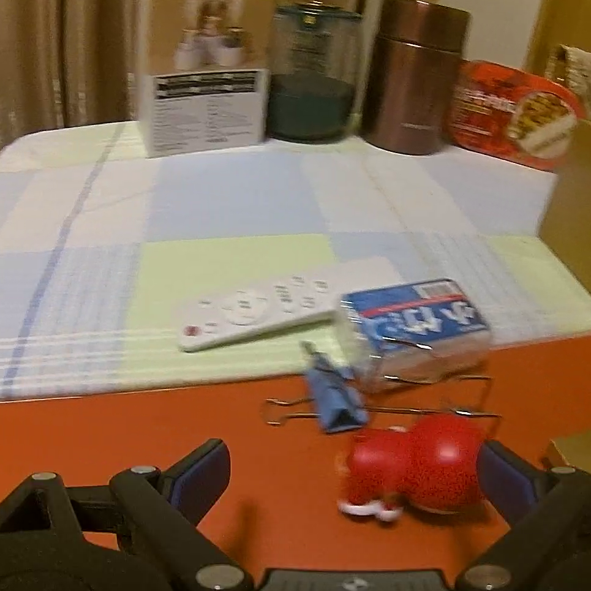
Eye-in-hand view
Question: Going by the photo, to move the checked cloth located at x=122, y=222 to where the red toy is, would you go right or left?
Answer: right

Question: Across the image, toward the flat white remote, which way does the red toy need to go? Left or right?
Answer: left

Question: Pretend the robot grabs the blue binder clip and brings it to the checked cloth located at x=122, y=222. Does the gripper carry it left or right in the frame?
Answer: left

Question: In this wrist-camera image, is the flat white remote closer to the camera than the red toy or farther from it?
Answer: farther

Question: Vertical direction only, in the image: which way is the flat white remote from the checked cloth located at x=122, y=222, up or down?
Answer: down

